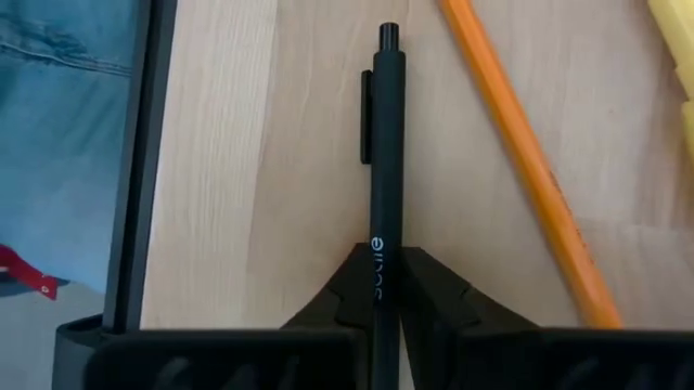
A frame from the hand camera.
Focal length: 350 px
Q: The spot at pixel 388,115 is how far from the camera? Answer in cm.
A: ~8.0 cm
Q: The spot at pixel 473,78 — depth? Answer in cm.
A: ~7.7 cm
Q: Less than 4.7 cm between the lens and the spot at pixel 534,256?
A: Nope
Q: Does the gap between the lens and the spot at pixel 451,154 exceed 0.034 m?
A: Yep
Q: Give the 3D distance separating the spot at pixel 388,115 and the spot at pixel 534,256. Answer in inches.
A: ~1.7 in
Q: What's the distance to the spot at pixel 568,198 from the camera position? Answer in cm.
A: ~7.6 cm
